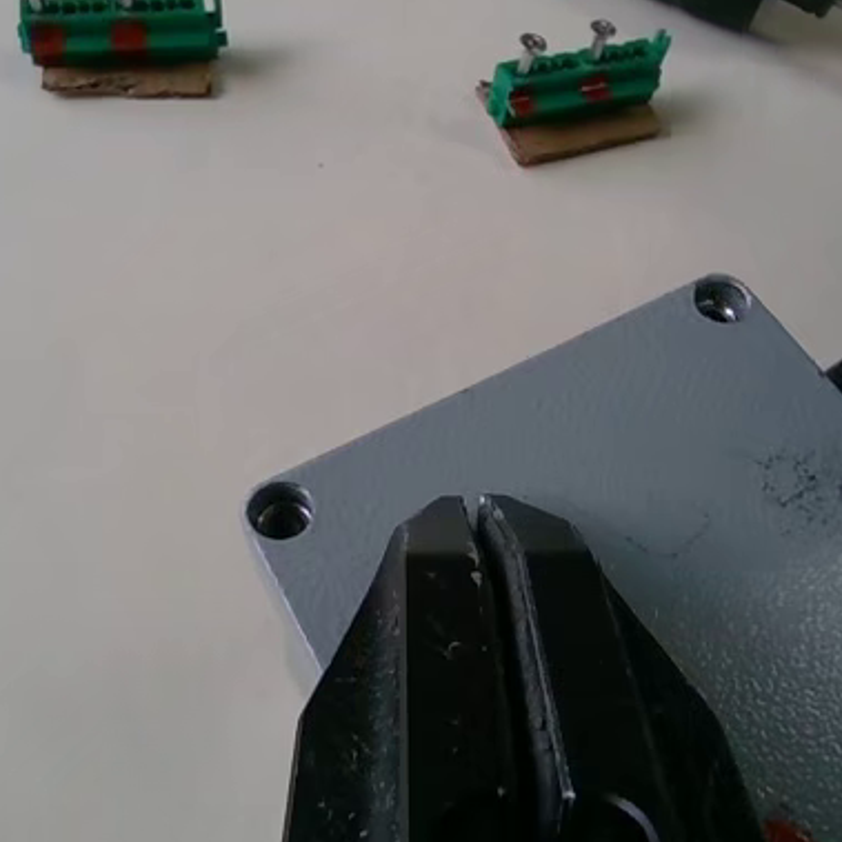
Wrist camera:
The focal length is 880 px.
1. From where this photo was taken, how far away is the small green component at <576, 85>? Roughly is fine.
Looks like 21 centimetres.
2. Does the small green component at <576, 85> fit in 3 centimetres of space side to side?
yes
